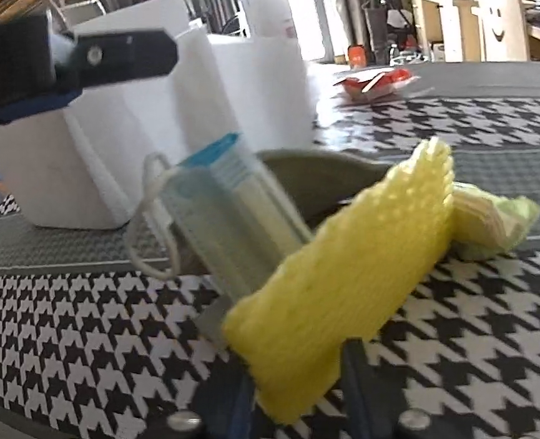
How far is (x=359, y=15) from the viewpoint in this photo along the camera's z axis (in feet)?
10.443

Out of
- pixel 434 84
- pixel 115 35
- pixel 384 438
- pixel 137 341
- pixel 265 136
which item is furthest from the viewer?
pixel 434 84

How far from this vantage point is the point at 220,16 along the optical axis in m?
3.411

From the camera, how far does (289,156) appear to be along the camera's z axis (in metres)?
0.181

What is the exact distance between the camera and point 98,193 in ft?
0.923

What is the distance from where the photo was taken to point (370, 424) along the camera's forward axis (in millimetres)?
74

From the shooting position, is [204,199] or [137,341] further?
[137,341]

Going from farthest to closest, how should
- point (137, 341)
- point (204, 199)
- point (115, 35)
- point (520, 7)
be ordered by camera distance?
point (520, 7), point (137, 341), point (204, 199), point (115, 35)

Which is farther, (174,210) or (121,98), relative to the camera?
(121,98)

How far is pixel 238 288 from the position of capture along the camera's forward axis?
14.9 cm

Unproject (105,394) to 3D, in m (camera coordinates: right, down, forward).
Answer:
(-0.084, 0.085, 0.164)

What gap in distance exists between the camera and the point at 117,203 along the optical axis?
28.2 cm

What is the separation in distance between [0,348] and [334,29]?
12.965ft

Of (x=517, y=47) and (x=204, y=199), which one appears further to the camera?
(x=517, y=47)

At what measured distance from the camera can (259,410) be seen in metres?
0.138

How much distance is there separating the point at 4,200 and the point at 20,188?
239 mm

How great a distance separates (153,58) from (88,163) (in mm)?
174

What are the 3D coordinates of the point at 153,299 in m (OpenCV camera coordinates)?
(-0.069, 0.046, 0.215)

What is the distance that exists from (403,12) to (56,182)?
3172mm

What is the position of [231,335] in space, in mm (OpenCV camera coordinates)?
(-11, 33, 105)

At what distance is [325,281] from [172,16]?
294mm

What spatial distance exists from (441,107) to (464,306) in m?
0.257

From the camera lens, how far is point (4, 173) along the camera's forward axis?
0.331 meters
